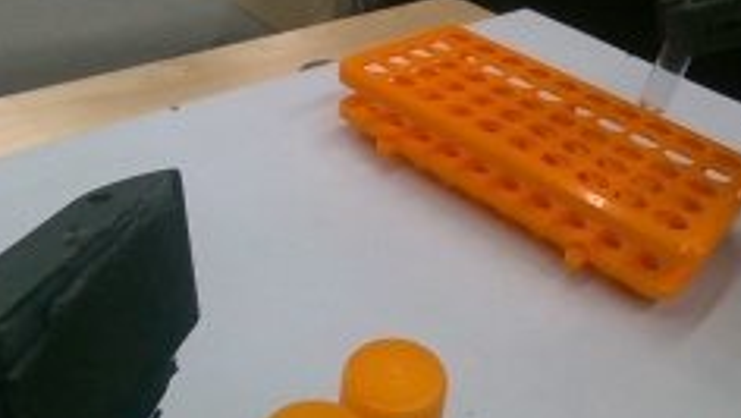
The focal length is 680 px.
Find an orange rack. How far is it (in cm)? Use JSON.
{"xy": [601, 174], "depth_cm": 36.4}
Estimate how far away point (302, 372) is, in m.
0.288
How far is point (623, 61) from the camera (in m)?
0.624
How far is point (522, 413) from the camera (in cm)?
28.8
